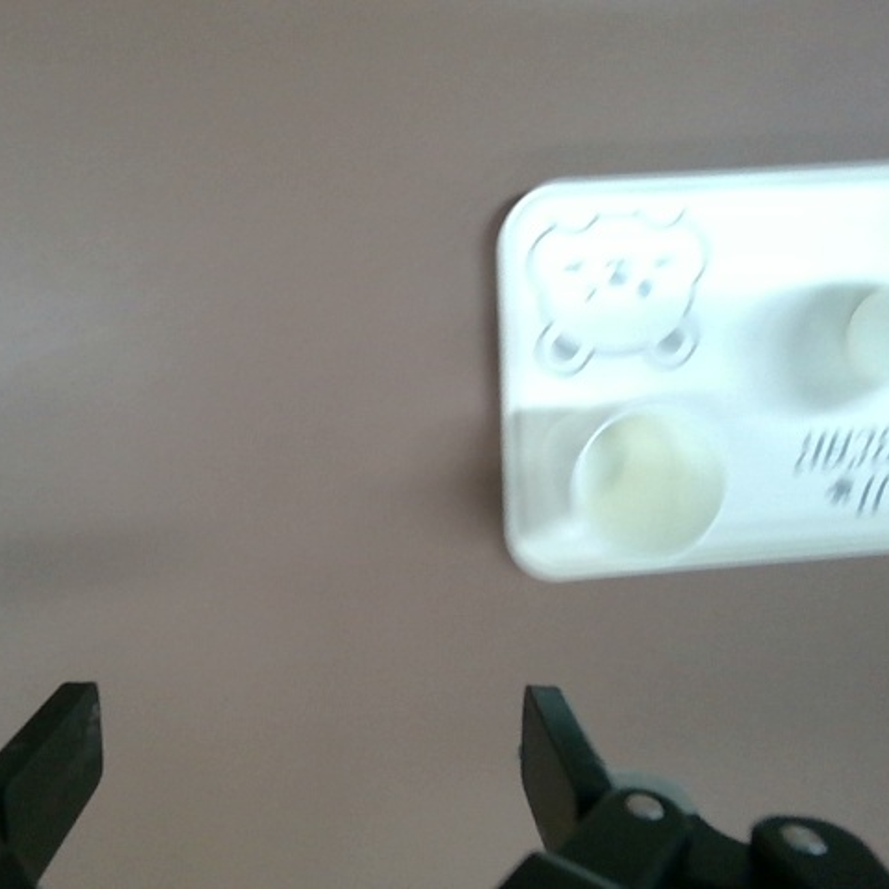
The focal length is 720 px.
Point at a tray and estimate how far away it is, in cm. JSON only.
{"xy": [758, 243], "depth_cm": 40.5}
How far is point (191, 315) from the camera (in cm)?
39.6
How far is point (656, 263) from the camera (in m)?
0.403
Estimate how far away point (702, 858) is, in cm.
9.9
